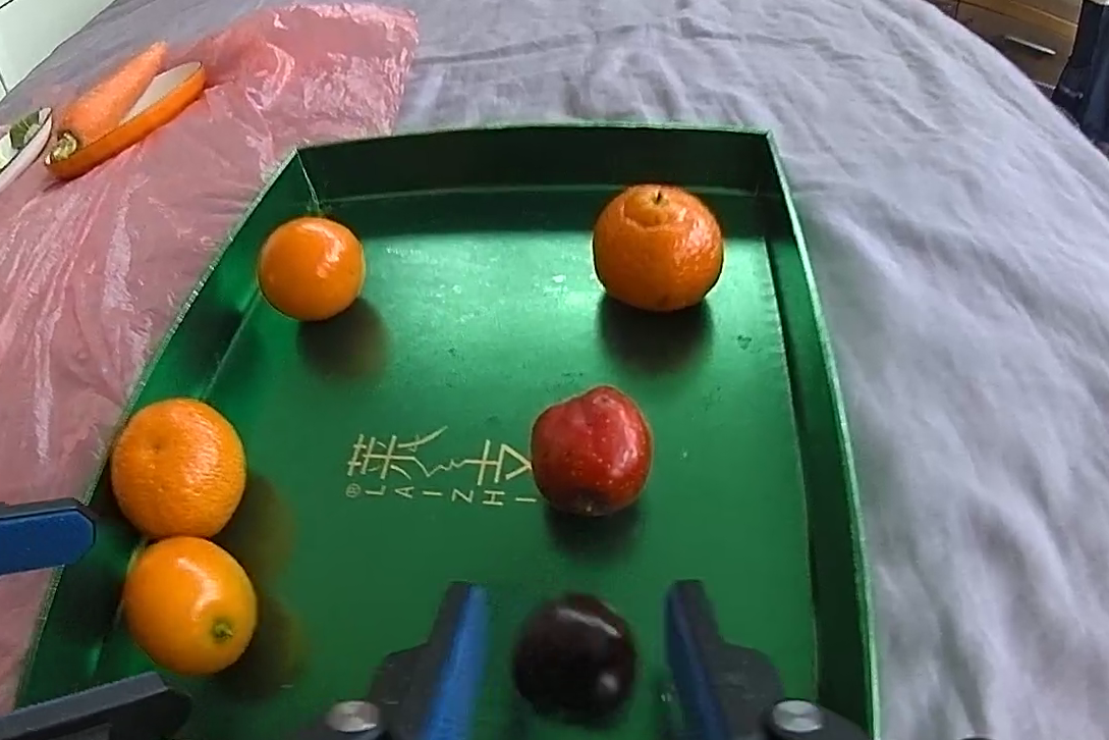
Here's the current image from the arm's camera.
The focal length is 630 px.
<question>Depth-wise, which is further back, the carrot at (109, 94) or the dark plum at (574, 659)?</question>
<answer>The carrot</answer>
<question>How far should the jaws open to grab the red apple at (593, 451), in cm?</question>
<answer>3 cm</answer>
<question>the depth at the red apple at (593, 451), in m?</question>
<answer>0.15 m</answer>
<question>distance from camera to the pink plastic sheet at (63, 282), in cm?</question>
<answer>25 cm</answer>
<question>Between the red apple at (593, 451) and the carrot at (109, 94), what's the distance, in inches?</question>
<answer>22 in</answer>
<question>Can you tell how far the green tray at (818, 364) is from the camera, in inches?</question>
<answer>7 in</answer>
